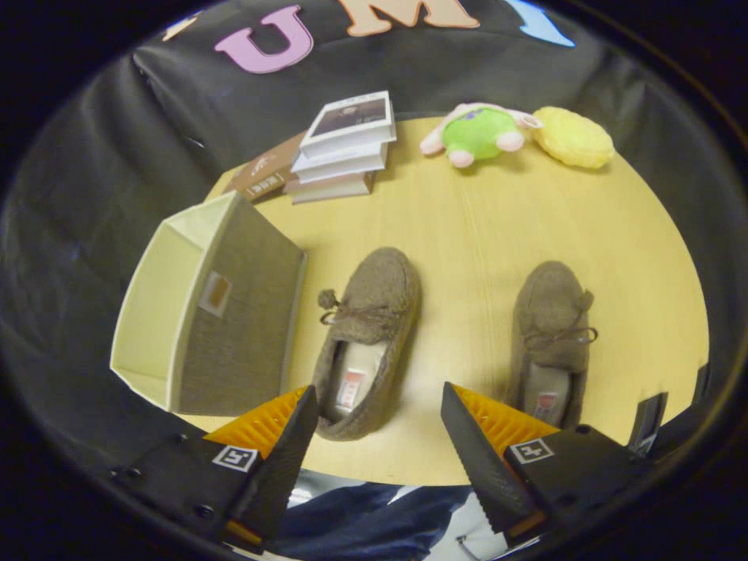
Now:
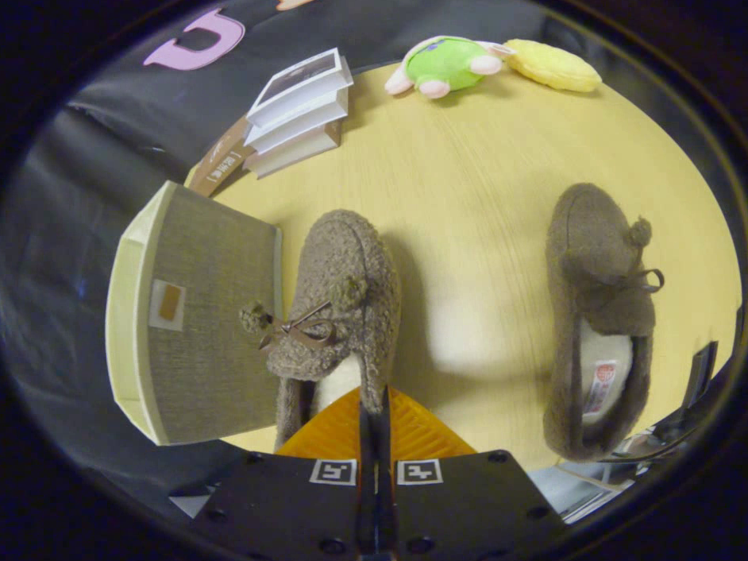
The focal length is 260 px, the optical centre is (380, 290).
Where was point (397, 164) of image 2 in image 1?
[415, 221]
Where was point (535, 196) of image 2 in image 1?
[517, 264]
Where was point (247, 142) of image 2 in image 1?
[293, 169]
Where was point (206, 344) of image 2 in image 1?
[235, 333]
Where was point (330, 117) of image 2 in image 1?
[370, 166]
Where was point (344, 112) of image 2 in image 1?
[382, 165]
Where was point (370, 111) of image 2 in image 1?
[402, 166]
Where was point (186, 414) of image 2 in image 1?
[202, 388]
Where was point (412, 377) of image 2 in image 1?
[395, 388]
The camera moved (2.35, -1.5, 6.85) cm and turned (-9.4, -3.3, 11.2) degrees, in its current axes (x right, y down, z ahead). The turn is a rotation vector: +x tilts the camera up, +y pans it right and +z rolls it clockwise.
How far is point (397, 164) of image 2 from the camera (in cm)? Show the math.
Same point in image 1: (415, 221)
Lens distortion: too large to triangulate
Depth by eye ≈ 27.5 cm
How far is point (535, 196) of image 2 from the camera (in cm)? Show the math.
Same point in image 1: (517, 264)
Lens distortion: too large to triangulate
Depth by eye ≈ 20.6 cm
